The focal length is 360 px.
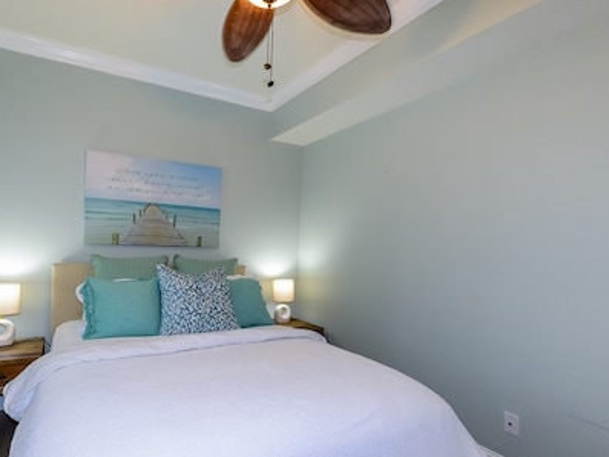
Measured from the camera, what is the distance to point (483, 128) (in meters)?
2.34

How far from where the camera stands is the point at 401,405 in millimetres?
1302

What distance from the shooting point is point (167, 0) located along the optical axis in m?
2.03

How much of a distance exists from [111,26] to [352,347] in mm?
2839

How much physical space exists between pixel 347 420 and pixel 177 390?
59 cm

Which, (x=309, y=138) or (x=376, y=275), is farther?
(x=309, y=138)

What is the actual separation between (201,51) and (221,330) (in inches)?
74.9

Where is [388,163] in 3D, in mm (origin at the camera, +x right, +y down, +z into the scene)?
(558, -445, 2855)

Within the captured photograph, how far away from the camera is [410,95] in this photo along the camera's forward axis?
8.71 ft

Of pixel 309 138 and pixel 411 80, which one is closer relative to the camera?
pixel 411 80

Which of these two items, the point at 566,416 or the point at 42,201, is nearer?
the point at 566,416

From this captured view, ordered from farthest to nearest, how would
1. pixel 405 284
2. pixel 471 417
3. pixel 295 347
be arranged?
1. pixel 405 284
2. pixel 471 417
3. pixel 295 347

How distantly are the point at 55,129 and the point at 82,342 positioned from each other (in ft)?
5.18

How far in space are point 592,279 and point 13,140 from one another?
3.35m

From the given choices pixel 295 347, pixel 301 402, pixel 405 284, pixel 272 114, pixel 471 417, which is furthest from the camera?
pixel 272 114

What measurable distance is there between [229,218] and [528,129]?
6.81ft

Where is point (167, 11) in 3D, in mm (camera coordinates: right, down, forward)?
(-821, -1247, 2118)

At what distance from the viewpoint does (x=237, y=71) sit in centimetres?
283

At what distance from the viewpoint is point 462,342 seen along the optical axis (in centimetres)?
231

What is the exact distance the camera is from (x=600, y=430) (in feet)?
5.88

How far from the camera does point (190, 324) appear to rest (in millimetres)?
1936

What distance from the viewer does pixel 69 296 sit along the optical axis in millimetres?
2217

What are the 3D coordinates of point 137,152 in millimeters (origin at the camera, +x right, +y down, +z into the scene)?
(-1326, -584, 2675)
